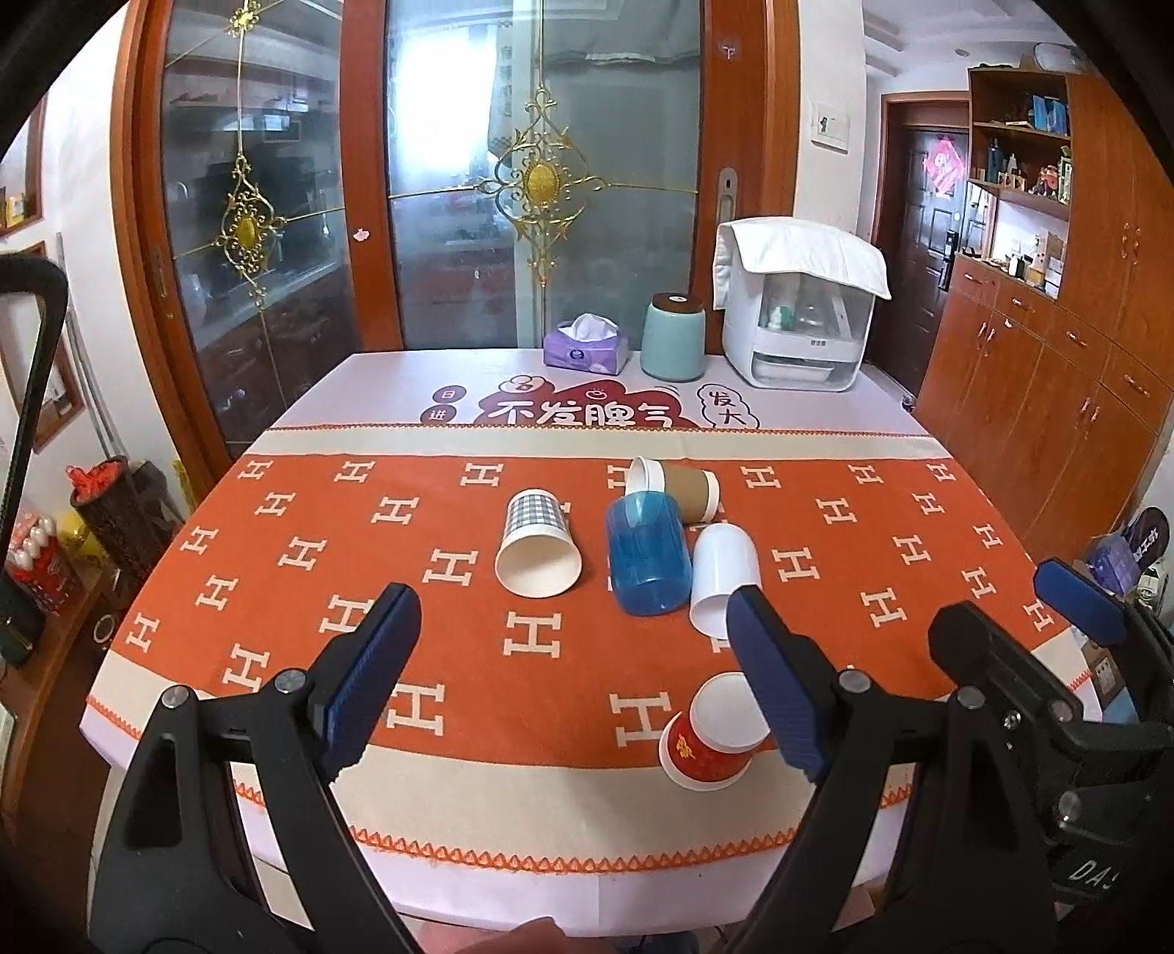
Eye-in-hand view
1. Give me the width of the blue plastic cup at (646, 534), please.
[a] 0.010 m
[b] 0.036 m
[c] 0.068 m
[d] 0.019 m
[c] 0.068 m
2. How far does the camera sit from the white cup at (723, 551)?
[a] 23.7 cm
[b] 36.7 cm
[b] 36.7 cm
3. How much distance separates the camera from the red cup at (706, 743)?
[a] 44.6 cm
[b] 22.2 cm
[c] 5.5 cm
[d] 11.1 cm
[b] 22.2 cm
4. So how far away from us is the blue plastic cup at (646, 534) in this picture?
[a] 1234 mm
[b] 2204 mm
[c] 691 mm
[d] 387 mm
[d] 387 mm
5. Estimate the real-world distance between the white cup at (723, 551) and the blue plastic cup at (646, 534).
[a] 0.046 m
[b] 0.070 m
[b] 0.070 m
